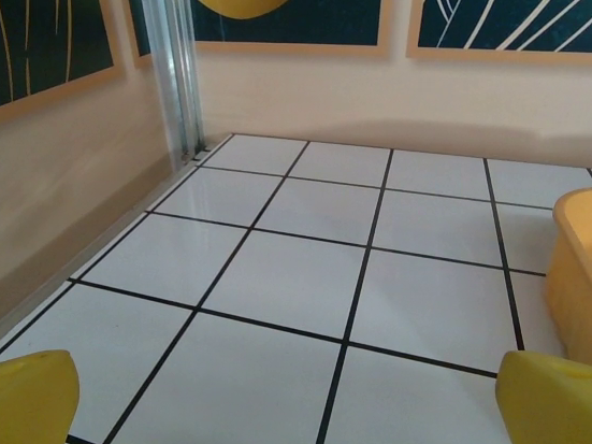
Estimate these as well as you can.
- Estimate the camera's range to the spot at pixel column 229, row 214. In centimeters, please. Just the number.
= 38
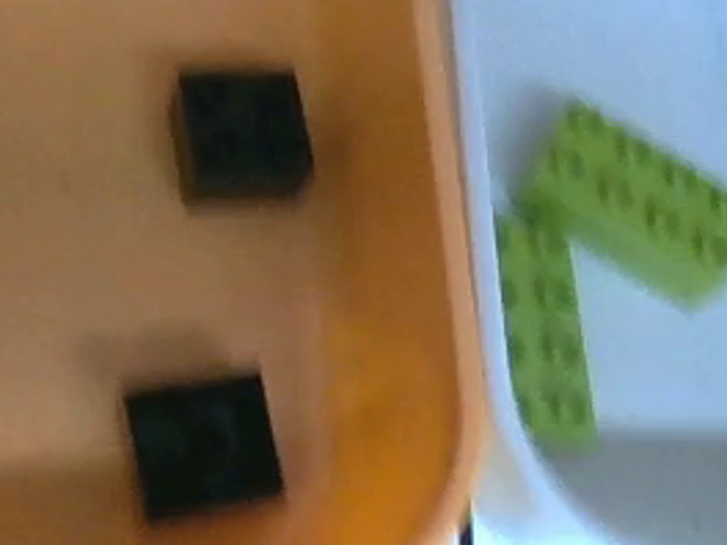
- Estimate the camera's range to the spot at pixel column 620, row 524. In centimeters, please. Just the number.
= 29
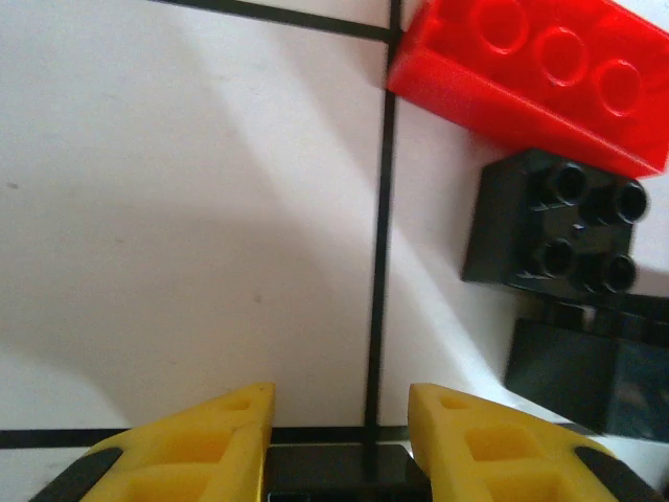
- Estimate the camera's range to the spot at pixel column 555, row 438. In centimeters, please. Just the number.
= 7
